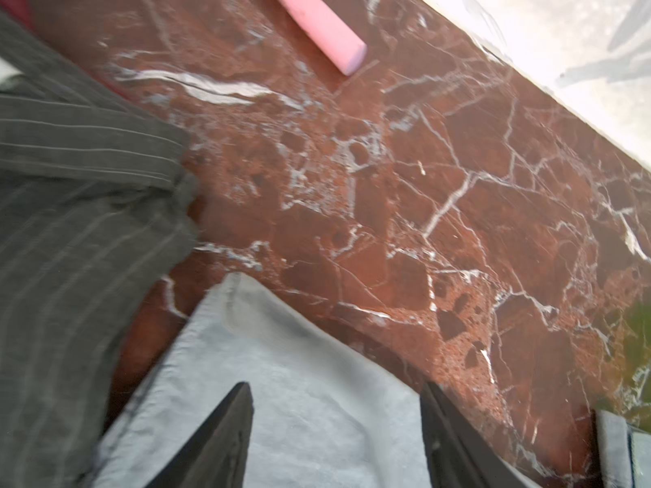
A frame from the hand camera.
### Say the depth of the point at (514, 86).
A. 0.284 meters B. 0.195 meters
A

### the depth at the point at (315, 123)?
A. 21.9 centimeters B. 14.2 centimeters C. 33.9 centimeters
A

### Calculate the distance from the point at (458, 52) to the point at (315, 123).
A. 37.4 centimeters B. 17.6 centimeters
B

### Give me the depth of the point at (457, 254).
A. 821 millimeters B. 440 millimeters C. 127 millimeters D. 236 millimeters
D

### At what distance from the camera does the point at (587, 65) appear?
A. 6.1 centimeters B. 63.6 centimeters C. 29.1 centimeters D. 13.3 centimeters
C

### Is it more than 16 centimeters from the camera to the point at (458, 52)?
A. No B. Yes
B

